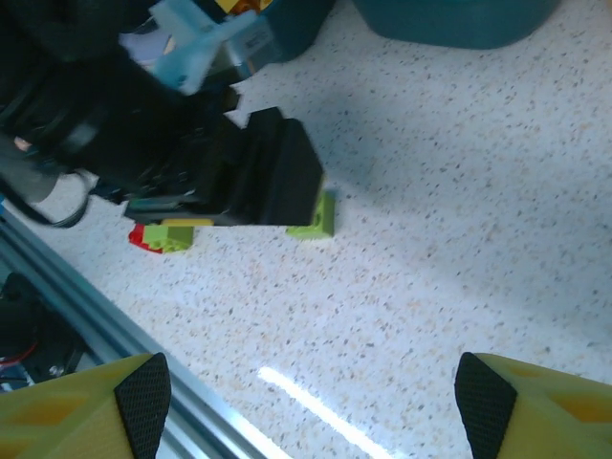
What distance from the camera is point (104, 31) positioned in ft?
0.447

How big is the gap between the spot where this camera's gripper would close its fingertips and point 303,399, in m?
0.192

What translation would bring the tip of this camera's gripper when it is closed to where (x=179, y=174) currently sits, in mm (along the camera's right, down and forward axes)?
(-57, -60, 69)

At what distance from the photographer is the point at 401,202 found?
26.8 cm

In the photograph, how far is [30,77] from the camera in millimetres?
129

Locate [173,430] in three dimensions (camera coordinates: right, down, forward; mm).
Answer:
(-114, 168, 316)

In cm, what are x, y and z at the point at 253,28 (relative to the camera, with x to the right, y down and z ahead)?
(-3.0, -11.3, 20.5)

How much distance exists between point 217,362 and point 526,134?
284 millimetres

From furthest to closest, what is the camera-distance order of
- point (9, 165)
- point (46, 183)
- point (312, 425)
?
point (46, 183)
point (9, 165)
point (312, 425)

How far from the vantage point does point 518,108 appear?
9.65 inches

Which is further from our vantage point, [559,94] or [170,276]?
[170,276]

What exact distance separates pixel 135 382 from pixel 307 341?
20.8 centimetres

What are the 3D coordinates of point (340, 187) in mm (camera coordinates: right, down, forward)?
(26, -36, 295)

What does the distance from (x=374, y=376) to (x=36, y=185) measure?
500mm

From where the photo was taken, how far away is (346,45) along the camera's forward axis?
32.8 cm

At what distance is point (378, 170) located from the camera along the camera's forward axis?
283 mm

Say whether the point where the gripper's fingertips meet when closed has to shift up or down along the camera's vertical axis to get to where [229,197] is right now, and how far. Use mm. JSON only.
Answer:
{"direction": "up", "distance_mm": 51}

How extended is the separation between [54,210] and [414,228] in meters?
0.477

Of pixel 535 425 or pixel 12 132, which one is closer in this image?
pixel 535 425

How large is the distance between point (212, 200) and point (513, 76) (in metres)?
0.221

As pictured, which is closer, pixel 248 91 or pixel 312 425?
pixel 312 425

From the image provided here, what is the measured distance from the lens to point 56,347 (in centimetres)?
40.0

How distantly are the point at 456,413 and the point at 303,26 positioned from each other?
31.9 cm

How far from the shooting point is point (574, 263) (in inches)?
8.26

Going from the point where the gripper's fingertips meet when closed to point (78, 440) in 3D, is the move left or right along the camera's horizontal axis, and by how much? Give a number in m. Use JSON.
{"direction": "left", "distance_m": 0.038}

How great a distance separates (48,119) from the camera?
0.457ft

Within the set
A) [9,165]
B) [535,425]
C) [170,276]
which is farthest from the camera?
[9,165]
